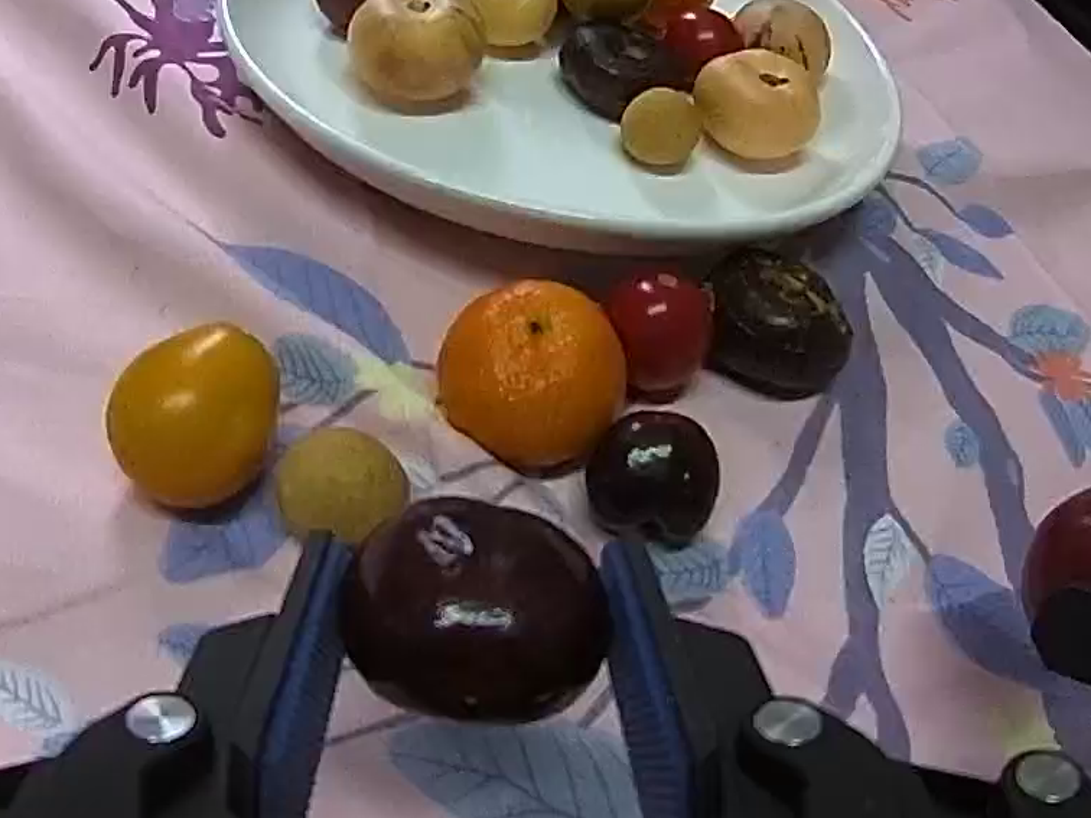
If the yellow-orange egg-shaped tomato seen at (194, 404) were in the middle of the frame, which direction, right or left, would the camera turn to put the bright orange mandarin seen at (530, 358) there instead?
right
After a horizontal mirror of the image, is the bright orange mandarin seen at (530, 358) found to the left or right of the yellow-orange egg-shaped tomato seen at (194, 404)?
left
